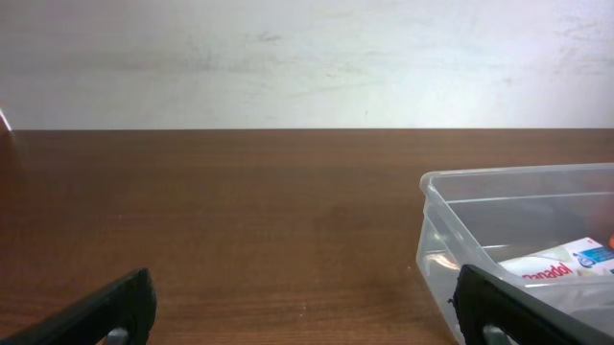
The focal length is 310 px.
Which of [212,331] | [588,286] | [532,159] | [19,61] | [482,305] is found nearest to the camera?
[482,305]

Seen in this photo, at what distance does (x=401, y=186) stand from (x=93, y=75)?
0.587 m

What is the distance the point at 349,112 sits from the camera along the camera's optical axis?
620 mm

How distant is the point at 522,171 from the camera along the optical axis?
318 mm

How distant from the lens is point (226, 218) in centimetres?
38.6

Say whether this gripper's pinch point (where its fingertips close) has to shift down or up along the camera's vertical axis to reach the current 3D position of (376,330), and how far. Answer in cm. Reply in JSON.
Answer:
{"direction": "down", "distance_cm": 9.9}

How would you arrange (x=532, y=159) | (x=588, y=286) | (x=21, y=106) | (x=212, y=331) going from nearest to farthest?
(x=588, y=286) → (x=212, y=331) → (x=532, y=159) → (x=21, y=106)

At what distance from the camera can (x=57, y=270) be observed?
0.312 metres

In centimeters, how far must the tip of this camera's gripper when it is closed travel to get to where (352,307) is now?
20.8

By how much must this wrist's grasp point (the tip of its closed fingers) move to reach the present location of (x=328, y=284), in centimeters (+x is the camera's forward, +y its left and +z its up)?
(20.7, -2.1, -7.4)

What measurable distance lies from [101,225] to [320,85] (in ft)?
1.377

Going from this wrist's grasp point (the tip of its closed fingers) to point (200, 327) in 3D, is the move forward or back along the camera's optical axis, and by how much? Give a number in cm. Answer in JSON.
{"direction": "forward", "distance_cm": 16.6}

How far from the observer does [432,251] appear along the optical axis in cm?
27.8

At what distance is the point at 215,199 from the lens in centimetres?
42.0

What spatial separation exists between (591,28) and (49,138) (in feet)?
3.323

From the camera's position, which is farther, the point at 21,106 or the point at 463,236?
the point at 21,106

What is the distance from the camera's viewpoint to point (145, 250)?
1.108 ft

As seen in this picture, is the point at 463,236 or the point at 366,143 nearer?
the point at 463,236

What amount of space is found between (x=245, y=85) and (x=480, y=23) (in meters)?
0.436

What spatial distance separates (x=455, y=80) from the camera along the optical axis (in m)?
0.591

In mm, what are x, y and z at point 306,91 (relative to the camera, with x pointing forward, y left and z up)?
(598, 3, 158)

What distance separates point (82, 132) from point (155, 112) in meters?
0.152

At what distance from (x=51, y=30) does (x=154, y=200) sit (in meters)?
0.396

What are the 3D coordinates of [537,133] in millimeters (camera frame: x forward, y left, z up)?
(619, -461, 80)

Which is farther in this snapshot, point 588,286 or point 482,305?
point 588,286

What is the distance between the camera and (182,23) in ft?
1.758

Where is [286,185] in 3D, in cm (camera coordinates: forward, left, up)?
(45.1, 3.2, -1.7)
